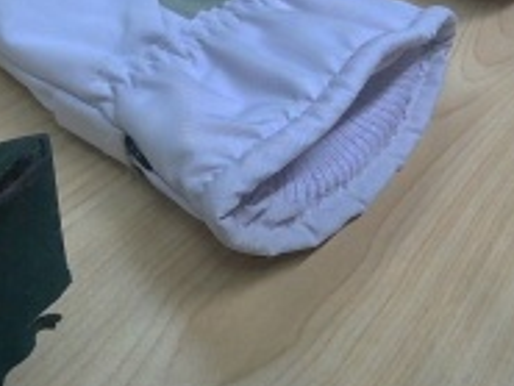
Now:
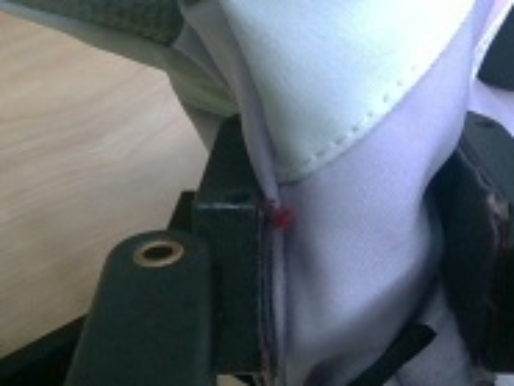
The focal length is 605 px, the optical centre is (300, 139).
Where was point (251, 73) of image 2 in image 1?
moved
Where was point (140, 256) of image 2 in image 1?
on the gripper
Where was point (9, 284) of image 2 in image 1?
out of view
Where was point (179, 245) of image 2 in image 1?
on the gripper
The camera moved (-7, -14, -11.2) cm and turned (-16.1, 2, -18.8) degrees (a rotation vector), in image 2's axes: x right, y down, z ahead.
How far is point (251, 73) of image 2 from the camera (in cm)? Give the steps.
Match in image 1: it moved, so can't triangulate
Estimated depth ≈ 7.1 cm
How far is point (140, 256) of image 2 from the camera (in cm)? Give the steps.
Match in image 1: it moves with the camera, so can't triangulate
Estimated depth ≈ 6.9 cm
